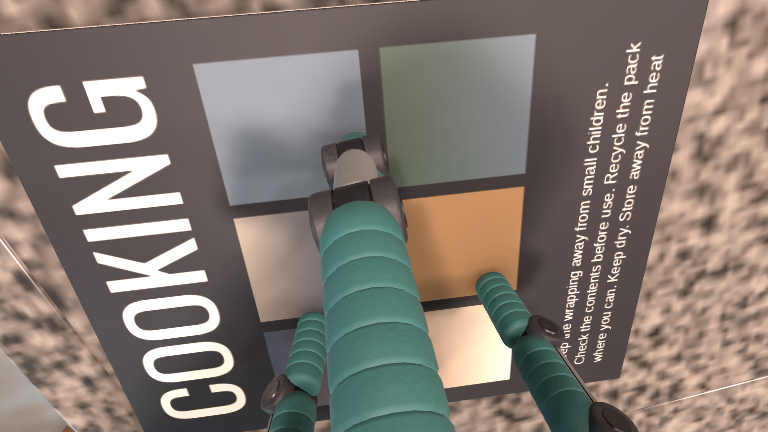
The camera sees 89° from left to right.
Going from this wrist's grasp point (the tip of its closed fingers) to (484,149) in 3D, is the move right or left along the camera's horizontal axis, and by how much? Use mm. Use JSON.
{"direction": "right", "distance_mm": 40}

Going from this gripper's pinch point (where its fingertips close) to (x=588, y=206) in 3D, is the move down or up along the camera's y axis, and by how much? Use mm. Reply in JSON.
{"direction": "up", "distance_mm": 29}

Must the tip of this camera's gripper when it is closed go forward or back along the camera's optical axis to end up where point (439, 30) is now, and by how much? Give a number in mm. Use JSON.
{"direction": "back", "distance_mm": 30}

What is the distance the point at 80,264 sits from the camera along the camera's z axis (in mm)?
168

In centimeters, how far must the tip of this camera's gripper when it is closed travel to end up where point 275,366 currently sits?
8.3

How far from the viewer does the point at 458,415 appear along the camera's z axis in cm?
24.2

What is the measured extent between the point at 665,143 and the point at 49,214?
26.0cm

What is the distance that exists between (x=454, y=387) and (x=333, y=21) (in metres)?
0.193

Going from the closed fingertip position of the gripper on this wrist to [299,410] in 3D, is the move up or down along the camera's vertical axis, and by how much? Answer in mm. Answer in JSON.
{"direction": "down", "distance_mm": 46}

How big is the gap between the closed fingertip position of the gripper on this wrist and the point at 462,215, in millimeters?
42

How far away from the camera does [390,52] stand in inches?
5.75

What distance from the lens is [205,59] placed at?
0.462ft

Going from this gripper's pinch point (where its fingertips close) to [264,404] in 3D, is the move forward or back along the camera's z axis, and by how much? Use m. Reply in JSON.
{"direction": "back", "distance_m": 0.021}

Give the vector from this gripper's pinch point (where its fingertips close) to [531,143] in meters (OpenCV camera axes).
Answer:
(0.061, -0.055, -0.008)

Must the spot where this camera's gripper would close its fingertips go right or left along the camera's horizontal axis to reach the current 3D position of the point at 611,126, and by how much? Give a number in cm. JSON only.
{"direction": "right", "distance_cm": 9.5}

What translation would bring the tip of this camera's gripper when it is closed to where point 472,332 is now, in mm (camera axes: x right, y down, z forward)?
(45, 36, 32)

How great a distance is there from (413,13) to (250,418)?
0.215 metres

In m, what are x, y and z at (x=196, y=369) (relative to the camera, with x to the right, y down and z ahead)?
(-0.094, 0.077, 0.198)

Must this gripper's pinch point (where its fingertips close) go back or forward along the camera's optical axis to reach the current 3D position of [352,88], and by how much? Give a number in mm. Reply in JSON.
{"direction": "back", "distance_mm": 24}

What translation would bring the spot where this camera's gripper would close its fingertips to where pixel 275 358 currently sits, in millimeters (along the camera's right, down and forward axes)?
(-57, 48, 26)
